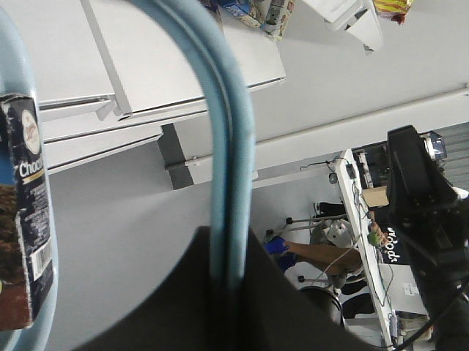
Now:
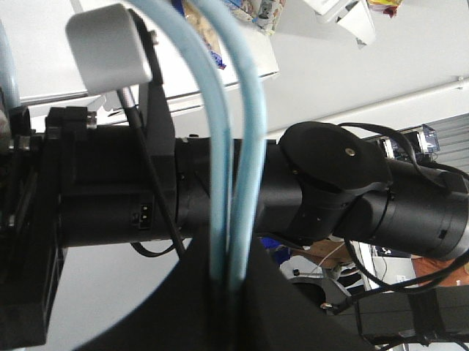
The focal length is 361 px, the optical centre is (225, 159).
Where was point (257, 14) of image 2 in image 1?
[265, 20]
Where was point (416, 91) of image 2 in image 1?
[424, 98]
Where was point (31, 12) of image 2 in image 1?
[45, 18]
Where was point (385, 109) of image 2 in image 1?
[392, 115]
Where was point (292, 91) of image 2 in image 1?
[299, 96]
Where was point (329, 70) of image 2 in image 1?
[336, 76]
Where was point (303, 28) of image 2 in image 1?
[310, 34]
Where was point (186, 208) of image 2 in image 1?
moved
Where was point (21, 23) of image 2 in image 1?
[35, 28]
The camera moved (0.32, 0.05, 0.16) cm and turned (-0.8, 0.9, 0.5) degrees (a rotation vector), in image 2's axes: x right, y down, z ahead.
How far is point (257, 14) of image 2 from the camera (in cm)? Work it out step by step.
In image 1: (265, 20)
Lens distortion: small
Corrected for the turn = (265, 20) rotated by (0.8, -0.9, -0.5) degrees = (258, 14)
Shift in x = 258 − 257 = 1 px, too small to triangulate
Estimated depth ≈ 102.3 cm
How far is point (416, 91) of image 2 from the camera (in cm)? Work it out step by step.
In image 1: (424, 98)
Lens distortion: small
Corrected for the turn = (424, 98) rotated by (0.8, -0.9, -0.5) degrees = (417, 92)
Shift in x = 417 − 416 = 1 px, too small to triangulate
Estimated depth ≈ 117.9 cm
